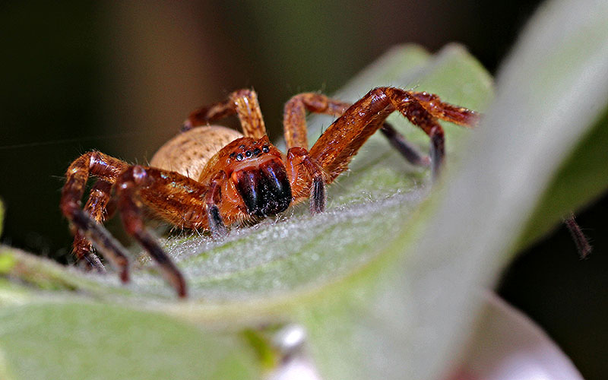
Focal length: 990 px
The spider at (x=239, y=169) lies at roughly 10.2 cm from the camera.
